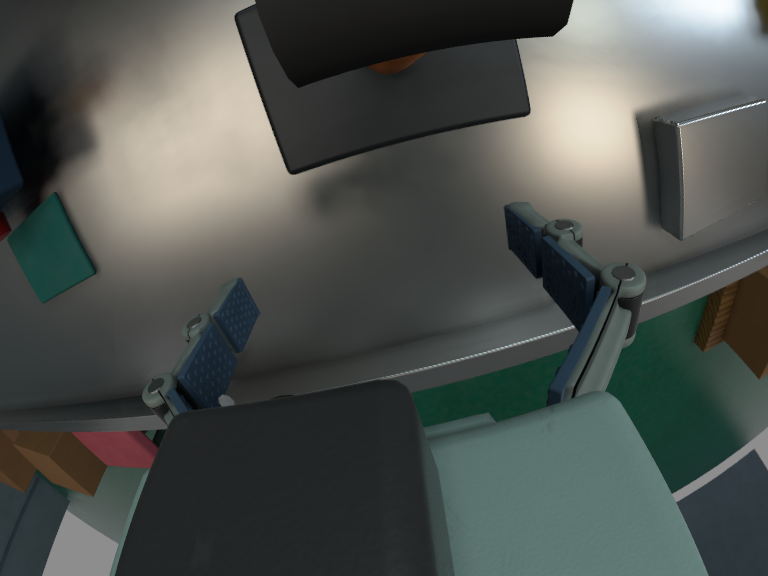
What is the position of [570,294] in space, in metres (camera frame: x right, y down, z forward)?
(0.066, 0.002, 0.110)

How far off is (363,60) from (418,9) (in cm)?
1.6

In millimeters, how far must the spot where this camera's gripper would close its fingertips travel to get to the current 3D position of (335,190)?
109

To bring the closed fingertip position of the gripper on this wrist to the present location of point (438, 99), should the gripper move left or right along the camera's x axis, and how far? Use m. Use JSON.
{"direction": "right", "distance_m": 0.033}

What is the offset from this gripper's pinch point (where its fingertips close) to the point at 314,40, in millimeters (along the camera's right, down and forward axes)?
(-7, -31, -121)

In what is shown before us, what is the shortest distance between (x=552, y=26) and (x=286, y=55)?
5.5 centimetres

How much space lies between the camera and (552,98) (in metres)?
0.220

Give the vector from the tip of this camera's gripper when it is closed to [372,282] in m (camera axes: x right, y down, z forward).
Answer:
(-0.005, 0.009, 0.128)

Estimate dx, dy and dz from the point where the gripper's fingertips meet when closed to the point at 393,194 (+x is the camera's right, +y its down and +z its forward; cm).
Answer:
(1.3, -5.9, 8.8)

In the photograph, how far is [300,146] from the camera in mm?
168

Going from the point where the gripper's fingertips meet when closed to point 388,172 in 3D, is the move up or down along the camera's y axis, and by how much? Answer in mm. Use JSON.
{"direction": "up", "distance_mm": 74}

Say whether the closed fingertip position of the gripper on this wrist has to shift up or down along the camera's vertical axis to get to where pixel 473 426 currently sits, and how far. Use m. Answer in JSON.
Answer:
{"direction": "down", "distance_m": 0.037}

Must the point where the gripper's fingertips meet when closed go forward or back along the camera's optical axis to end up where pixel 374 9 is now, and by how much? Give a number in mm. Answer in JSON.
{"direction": "back", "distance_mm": 125}

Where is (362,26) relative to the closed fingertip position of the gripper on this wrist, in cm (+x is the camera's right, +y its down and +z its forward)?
(0.2, -3.3, -12.2)

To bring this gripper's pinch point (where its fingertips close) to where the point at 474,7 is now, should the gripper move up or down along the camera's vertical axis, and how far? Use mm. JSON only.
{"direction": "up", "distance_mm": 39}

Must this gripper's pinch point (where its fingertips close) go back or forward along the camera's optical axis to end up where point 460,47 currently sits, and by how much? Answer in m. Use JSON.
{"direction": "back", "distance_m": 0.029}

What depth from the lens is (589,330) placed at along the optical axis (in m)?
0.079

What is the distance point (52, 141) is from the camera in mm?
202

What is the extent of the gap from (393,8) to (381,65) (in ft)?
0.257

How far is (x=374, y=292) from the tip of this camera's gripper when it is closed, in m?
0.135
